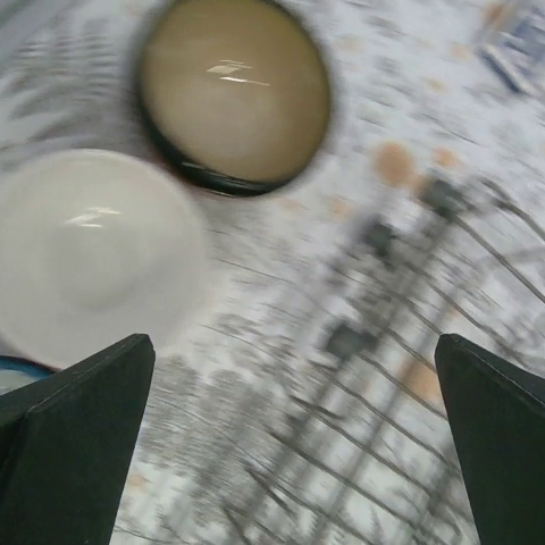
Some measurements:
### Under 10 centimetres from my fingertips to the bowl at (x=86, y=254)?
Nope

